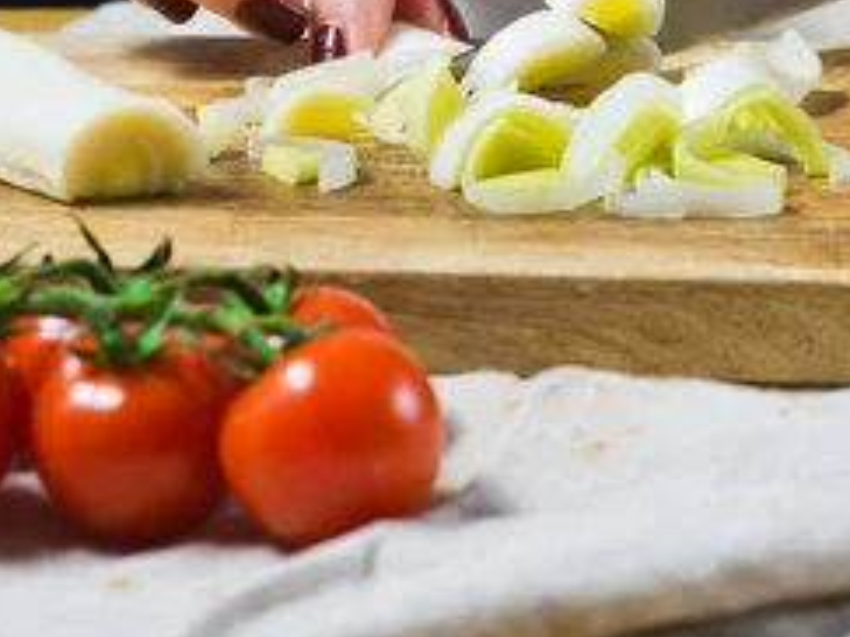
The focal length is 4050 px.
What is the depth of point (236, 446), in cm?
70.9
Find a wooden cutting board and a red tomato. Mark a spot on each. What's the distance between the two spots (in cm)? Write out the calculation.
Wooden cutting board: pixel (771, 299), depth ≈ 80.3 cm
Red tomato: pixel (334, 439), depth ≈ 70.7 cm
Difference in the image plane ≈ 8.4 cm
Depth difference = 80.3 − 70.7 = 9.6 cm
Straight-line distance = √(difference in the image plane² + depth difference²) = √(8.4² + 9.6²) = 12.8 cm
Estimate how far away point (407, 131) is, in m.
0.903
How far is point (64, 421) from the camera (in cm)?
71.3
